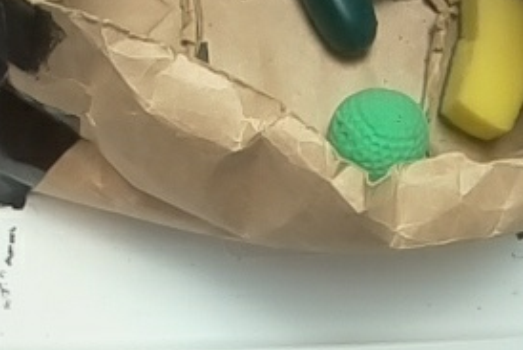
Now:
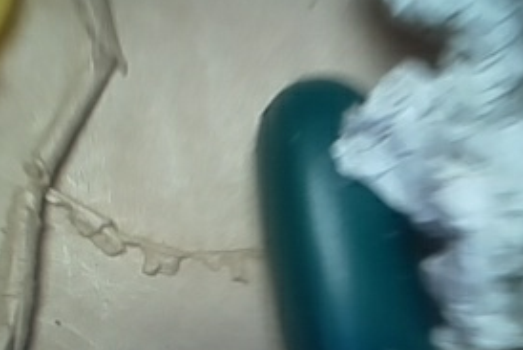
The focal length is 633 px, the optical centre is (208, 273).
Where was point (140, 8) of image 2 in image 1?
out of view
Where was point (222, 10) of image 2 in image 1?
out of view
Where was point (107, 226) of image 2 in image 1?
out of view
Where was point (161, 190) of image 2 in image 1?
out of view
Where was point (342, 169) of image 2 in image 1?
out of view
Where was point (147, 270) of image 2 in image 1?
out of view
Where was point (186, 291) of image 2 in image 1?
[261, 1]
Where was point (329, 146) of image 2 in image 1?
out of view
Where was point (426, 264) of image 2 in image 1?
out of view
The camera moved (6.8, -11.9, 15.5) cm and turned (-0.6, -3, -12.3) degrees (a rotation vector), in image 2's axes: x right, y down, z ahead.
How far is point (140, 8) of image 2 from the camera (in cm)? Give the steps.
In image 1: out of view, so can't triangulate
Estimated depth ≈ 12.3 cm
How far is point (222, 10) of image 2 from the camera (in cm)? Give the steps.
In image 1: out of view, so can't triangulate
Estimated depth ≈ 12.3 cm
